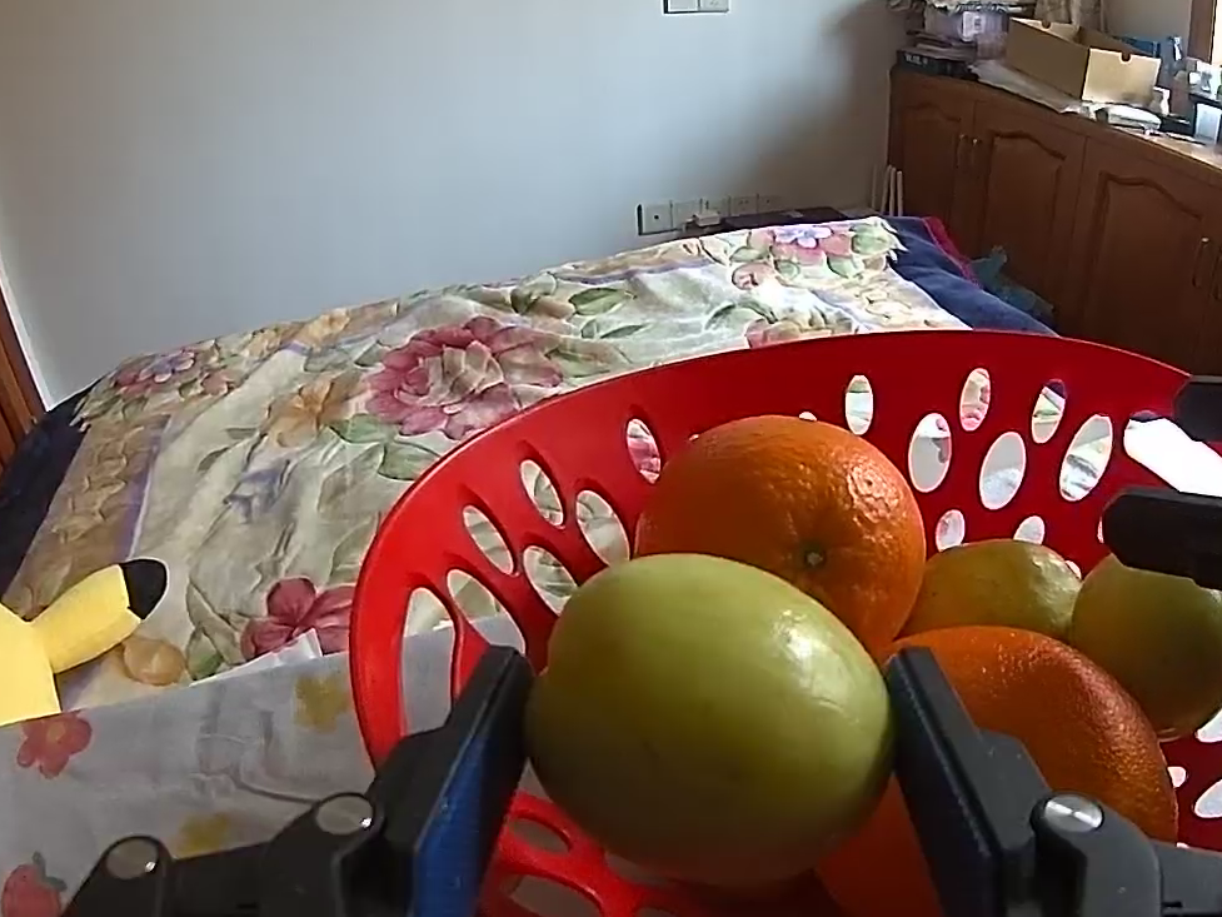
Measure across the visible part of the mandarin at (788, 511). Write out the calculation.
Physical size ≈ 6.9 cm
Edges: (668, 461), (922, 568)
Apparent size = √((922 - 668)² + (568 - 461)²) = 276 px
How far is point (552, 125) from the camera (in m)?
1.732
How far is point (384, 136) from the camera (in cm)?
159.5
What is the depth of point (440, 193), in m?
1.727
